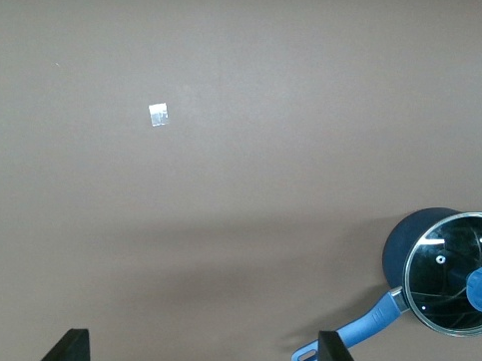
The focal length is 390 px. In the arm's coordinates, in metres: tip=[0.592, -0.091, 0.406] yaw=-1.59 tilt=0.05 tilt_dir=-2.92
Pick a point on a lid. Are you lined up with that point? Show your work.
Lid: pixel (473, 292)
Spot straight below the gripper: (219, 195)
Offset right in the picture ≈ 0.309 m
Offset up in the picture ≈ -0.108 m
Picture right, in the arm's axes = (cos(yaw), sin(yaw)) = (cos(-1.59), sin(-1.59)) = (-0.019, -1.000)
Picture up, in the arm's axes = (-sin(yaw), cos(yaw)) = (1.000, -0.019)
Move = offset right × picture right + offset up × picture up = 0.309 × (-0.019, -1.000) + (-0.108) × (1.000, -0.019) = (-0.114, -0.307) m
Goal = tip + move = (0.592, -0.091) + (-0.114, -0.307) = (0.478, -0.398) m
Distance to move = √((-0.114)² + (-0.307)²) = 0.327 m
Lined up (within 0.02 m)? 0.327 ≥ 0.02, so no
